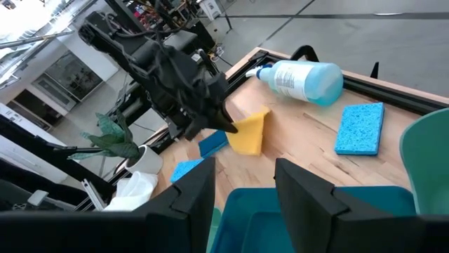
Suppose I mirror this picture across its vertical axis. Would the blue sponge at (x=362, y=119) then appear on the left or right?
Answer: left
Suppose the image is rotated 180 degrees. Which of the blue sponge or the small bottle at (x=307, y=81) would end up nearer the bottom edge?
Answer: the small bottle
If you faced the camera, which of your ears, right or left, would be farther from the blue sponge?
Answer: right
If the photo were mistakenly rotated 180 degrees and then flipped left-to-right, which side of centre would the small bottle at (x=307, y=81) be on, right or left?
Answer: right
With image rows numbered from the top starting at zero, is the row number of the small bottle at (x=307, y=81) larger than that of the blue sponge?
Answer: no
